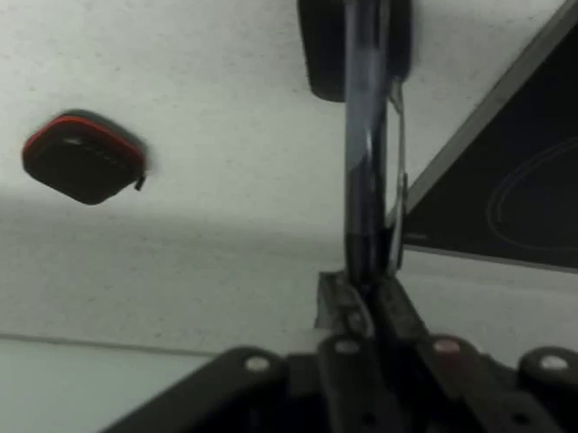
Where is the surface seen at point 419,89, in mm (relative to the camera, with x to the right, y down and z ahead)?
(86, -84, 441)

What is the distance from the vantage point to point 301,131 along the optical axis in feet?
1.545

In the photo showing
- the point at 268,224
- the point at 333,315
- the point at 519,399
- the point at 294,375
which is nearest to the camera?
the point at 519,399

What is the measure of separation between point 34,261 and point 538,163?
1.385ft

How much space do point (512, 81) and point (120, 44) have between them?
25.2cm

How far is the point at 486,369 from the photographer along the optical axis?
0.406ft

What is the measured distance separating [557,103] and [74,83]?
12.69 inches

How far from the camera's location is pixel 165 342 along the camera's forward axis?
21.78 inches

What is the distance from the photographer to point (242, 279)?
0.600 metres

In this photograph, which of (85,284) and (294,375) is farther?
(85,284)

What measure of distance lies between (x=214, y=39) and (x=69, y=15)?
8.6 centimetres

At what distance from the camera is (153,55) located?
1.317ft

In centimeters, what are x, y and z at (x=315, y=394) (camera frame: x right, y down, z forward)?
(0.5, 3.4, 12.1)

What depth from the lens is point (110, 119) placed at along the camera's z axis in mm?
447

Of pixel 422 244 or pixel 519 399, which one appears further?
pixel 422 244

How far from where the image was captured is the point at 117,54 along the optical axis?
40.0 cm

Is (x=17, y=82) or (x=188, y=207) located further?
(x=188, y=207)

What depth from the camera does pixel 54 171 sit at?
1.464ft

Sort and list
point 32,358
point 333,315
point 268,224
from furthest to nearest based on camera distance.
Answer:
point 268,224, point 32,358, point 333,315

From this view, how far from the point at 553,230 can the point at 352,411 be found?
53.8 cm

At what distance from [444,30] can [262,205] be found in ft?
0.699

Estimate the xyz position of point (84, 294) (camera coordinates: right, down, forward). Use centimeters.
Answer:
(-17.9, 6.9, 54.9)

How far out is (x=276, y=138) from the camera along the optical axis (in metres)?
0.477
